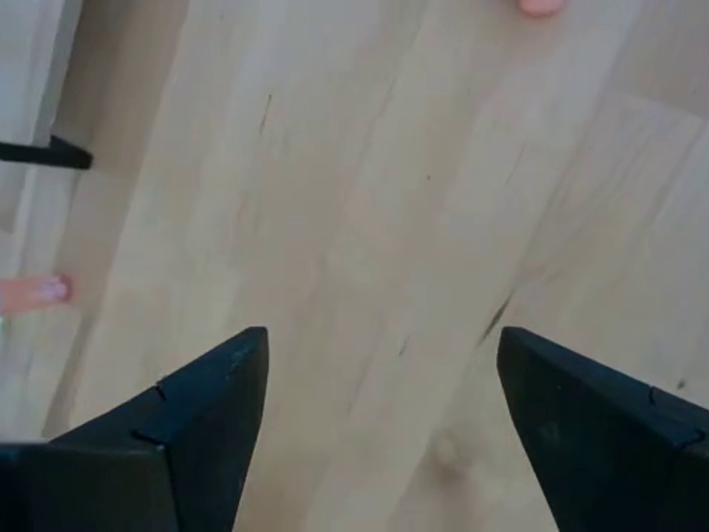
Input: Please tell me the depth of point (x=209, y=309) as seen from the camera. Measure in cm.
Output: around 30.4 cm
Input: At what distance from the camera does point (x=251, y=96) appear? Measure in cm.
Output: around 28.1 cm
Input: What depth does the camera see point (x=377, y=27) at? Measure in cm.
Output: around 25.6 cm
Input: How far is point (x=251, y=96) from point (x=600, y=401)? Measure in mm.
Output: around 260 mm
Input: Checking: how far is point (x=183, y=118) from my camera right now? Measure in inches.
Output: around 11.6 in
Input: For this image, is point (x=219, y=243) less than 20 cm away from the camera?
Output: no
